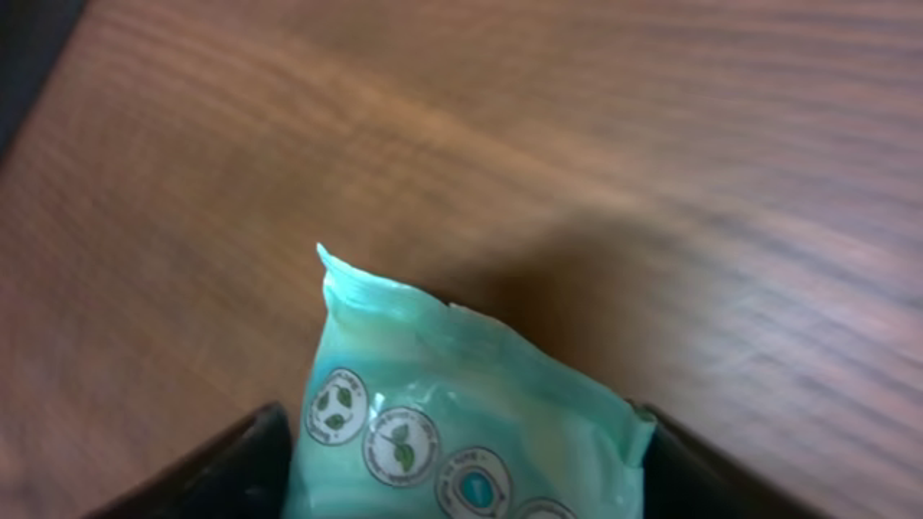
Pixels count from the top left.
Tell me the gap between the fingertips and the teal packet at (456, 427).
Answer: Around 20 mm to the teal packet at (456, 427).
